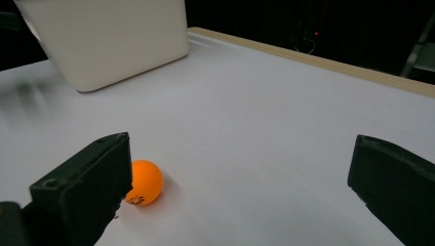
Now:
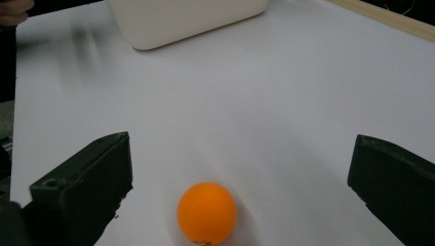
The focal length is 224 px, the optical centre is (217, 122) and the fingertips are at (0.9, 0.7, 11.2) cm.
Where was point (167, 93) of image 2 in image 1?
[109, 119]
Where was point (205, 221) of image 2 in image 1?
[138, 183]
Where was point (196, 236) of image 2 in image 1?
[132, 195]
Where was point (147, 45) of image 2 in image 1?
[90, 87]
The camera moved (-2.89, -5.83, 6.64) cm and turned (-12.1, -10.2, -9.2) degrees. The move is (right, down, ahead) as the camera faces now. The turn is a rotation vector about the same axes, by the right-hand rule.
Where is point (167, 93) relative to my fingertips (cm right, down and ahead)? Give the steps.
In image 1: (109, 119)
Lens distortion: small
With the camera's turn undone = (109, 119) rotated by (12.1, 10.2, 9.2) degrees = (158, 59)
Parallax in y = 59 - 93 = -34 px
Pixels from centre = 59 - 122 = -63 px
Depth = (focal length * move down - pixels from centre * move ahead) / parallax = (224 * (-5.83) - (-63) * 6.64) / (-34) = (-1305.92 - (-418.32)) / (-34) = -887.6 / (-34) = 26.1 cm
Right of the camera = (x - centre x) * depth / focal length = (167 - 217) * 26.1 / 224 = -5.8 cm
Down from the camera = (y - centre y) * depth / focal length = (93 - 122) * 26.1 / 224 = -3.4 cm
Offset = (right, down, depth) - fingertips = (-5.8, -3.4, 26.1) - (0.9, 0.7, 11.2) = (-6.7, -4.1, 14.9) cm
Between the fingers? no
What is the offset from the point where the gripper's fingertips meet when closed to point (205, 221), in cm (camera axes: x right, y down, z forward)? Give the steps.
In image 1: (138, 183)
Lens distortion: small
With the camera's turn undone = (138, 183) rotated by (12.1, 10.2, 9.2) degrees = (178, 123)
Parallax in y = 123 - 221 = -98 px
Pixels from centre = 123 - 122 = 1 px
Depth = (focal length * move down - pixels from centre * move ahead) / parallax = (224 * (-5.83) - 1 * 6.64) / (-98) = (-1305.92 - 6.64) / (-98) = -1312.56 / (-98) = 13.4 cm
Right of the camera = (x - centre x) * depth / focal length = (205 - 217) * 13.4 / 224 = -0.7 cm
Down from the camera = (y - centre y) * depth / focal length = (221 - 122) * 13.4 / 224 = 5.9 cm
Offset = (right, down, depth) - fingertips = (-0.7, 5.9, 13.4) - (0.9, 0.7, 11.2) = (-1.6, 5.2, 2.2) cm
Between the fingers? no
